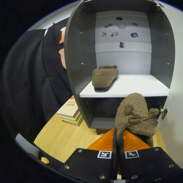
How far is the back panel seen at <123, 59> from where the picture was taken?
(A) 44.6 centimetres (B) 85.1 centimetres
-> (A) 44.6 centimetres
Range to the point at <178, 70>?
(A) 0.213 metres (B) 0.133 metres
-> (B) 0.133 metres
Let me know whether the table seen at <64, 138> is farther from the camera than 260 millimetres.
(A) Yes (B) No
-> (A) Yes
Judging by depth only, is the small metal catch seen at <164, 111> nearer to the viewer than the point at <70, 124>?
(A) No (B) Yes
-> (B) Yes
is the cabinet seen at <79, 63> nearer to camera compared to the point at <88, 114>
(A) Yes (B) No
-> (A) Yes
